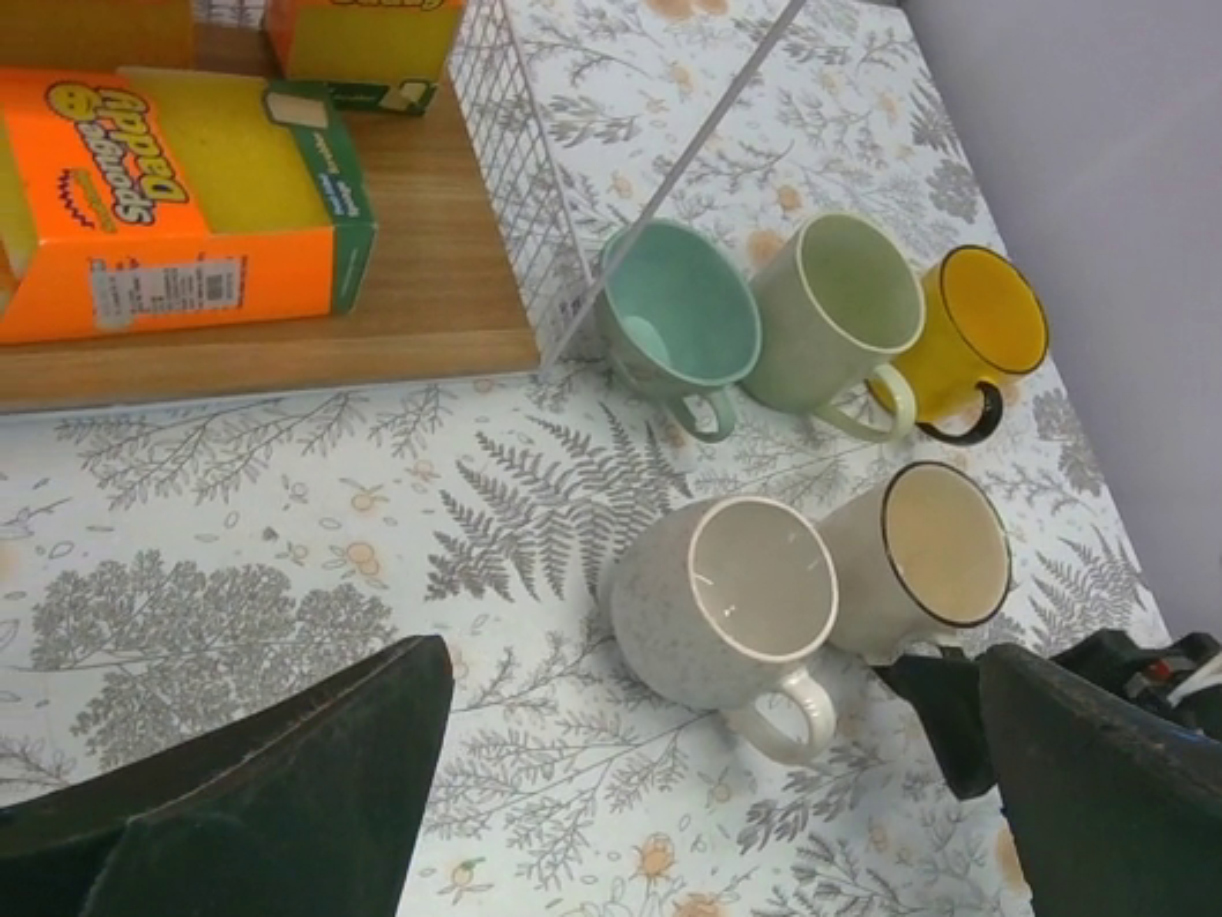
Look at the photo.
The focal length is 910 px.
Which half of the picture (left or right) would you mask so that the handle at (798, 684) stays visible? left
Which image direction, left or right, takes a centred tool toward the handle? right
